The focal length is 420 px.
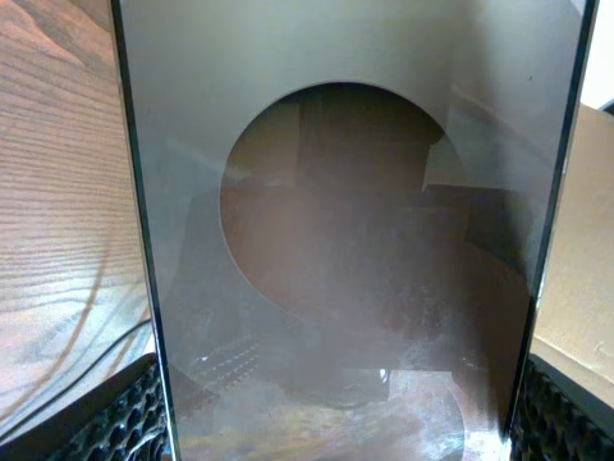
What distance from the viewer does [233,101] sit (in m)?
0.07

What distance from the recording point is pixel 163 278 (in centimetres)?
8.5

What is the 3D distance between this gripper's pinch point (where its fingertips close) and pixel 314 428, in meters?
0.01

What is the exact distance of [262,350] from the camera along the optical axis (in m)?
0.09

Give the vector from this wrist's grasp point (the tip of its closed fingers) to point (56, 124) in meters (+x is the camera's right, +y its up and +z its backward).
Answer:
(-0.145, 0.092, -0.146)

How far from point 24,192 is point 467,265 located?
0.26 metres

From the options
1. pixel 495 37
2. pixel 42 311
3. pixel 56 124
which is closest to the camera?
pixel 495 37

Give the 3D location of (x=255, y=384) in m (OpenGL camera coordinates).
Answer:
(-0.011, -0.034, -0.093)

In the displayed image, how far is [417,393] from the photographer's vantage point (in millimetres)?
91

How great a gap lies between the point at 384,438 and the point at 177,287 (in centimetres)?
5.9

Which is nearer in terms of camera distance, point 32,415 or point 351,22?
point 351,22

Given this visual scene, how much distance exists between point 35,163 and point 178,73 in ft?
0.71

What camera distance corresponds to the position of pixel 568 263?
2.294 ft

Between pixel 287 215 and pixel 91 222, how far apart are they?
0.27 metres

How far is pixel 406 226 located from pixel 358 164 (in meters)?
0.01

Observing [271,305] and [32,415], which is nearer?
[271,305]

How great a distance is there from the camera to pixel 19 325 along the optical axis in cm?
30.5

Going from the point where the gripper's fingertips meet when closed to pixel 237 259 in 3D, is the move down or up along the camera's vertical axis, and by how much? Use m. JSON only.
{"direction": "up", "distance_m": 0.028}

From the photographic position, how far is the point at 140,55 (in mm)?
70

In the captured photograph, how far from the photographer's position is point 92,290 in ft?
1.16

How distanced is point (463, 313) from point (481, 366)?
1.4cm

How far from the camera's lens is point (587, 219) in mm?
690

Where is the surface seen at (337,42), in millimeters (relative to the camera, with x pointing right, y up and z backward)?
(5, 31, -68)

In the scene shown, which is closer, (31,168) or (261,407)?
(261,407)

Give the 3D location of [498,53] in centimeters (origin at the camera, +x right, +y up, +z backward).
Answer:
(3.2, 3.0, -6.7)

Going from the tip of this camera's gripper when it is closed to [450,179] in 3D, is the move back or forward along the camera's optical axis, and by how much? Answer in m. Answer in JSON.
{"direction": "back", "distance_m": 0.020}

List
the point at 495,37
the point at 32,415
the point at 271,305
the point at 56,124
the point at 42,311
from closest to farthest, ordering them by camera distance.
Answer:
1. the point at 495,37
2. the point at 271,305
3. the point at 56,124
4. the point at 42,311
5. the point at 32,415
